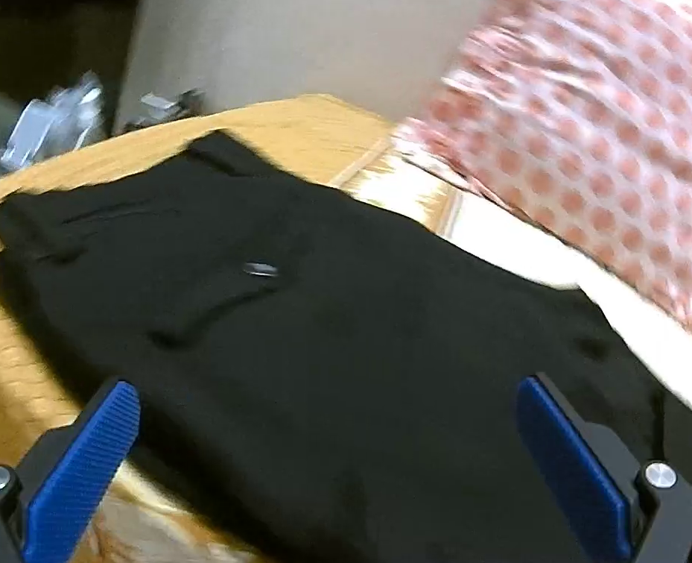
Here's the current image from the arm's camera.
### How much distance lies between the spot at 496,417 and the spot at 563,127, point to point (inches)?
Looks like 15.1 inches.

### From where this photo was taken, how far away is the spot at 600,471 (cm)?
Around 6.9 centimeters.

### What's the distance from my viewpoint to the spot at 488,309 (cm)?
Roughly 26.3 centimeters.

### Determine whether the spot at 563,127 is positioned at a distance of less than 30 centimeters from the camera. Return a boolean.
False

